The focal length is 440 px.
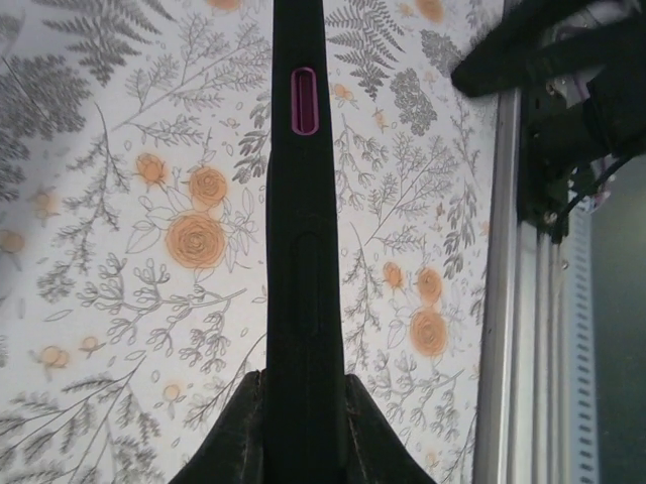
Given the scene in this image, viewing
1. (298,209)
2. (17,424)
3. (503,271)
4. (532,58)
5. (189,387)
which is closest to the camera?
(298,209)

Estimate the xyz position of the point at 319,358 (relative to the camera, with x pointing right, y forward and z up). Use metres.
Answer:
(-0.001, 0.068, -0.018)

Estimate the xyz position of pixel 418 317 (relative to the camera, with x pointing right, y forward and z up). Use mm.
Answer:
(78, 365, -62)

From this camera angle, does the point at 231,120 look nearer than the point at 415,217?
Yes

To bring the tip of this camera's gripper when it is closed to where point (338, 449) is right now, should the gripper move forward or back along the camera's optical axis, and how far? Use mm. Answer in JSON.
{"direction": "back", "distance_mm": 31}

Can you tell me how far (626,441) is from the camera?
455 millimetres

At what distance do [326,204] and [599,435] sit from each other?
0.48 m

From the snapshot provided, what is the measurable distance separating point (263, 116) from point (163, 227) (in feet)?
0.40

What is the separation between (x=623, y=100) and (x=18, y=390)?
20.01 inches

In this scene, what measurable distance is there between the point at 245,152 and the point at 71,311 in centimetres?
16.0

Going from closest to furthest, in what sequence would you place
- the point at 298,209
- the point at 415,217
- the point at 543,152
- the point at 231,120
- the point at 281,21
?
the point at 298,209 → the point at 281,21 → the point at 231,120 → the point at 415,217 → the point at 543,152

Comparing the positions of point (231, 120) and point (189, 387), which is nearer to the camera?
point (189, 387)

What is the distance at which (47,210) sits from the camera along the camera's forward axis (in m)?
0.24

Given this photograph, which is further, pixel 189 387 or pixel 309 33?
pixel 189 387

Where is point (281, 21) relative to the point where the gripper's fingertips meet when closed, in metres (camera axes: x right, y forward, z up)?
(-0.005, 0.004, 0.085)

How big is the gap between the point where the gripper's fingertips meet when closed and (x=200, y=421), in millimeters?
192

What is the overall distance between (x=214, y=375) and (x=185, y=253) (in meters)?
0.08

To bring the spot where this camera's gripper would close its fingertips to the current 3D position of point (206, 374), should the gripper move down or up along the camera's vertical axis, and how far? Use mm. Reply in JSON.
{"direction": "down", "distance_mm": 48}

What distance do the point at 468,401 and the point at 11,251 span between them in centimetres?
34.9

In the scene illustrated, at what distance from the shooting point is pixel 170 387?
254mm

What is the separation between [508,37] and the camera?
13.7 centimetres

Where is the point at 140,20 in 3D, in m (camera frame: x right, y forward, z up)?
(-0.132, 0.305, 0.160)

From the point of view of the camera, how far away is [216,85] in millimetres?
323

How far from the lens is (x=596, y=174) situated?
1.758ft

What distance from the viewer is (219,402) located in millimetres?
267

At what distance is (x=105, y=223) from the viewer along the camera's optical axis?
0.847ft

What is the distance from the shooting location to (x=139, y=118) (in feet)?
0.94
